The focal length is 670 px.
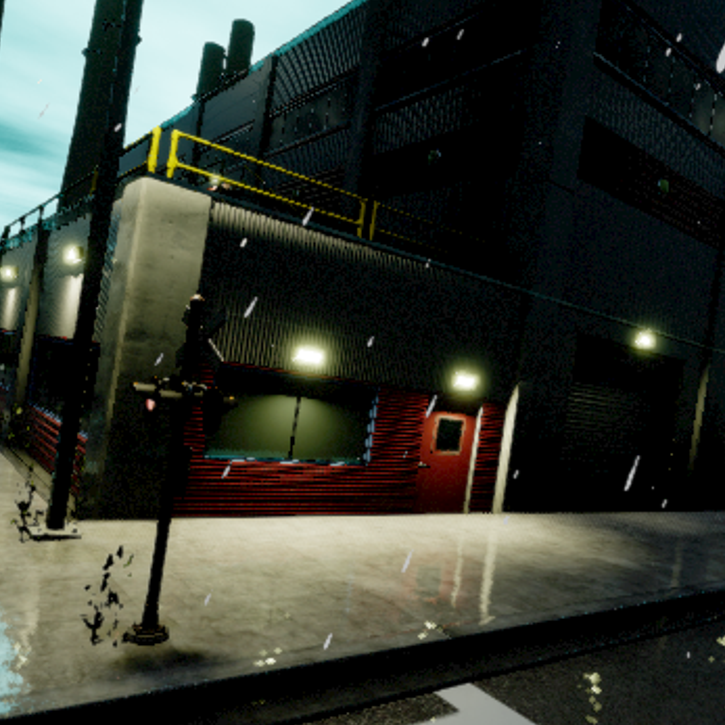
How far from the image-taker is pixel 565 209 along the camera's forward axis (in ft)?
48.5

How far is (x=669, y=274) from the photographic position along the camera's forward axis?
57.6 feet

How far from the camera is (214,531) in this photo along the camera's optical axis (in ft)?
33.0

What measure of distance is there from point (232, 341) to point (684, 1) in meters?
15.4

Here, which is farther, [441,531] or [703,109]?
[703,109]

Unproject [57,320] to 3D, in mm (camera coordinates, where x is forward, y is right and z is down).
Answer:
(14909, -6042, -816)

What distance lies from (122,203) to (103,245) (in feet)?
9.80

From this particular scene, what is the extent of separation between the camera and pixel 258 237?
11.2 metres

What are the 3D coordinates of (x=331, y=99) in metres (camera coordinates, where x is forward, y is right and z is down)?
(24.24, -0.88, -9.17)

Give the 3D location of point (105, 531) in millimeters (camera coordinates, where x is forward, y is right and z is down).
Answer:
(9472, -3307, 2266)

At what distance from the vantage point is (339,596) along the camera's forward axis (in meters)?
7.66

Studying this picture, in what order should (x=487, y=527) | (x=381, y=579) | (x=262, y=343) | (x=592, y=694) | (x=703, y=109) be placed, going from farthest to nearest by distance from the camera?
(x=703, y=109)
(x=487, y=527)
(x=262, y=343)
(x=381, y=579)
(x=592, y=694)

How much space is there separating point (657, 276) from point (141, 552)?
1447cm

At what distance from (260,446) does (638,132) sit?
1235 centimetres

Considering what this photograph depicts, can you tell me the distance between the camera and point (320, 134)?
2425 centimetres

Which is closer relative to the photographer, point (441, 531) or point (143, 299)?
point (143, 299)

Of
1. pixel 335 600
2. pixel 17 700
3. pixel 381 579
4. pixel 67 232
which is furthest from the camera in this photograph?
pixel 67 232

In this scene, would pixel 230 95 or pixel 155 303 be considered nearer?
pixel 155 303

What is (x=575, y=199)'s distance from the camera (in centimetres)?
1527

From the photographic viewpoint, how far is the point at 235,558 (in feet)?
28.8

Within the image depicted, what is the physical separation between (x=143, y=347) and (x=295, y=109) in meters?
18.9

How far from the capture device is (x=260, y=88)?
28837 millimetres

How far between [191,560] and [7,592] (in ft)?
6.75
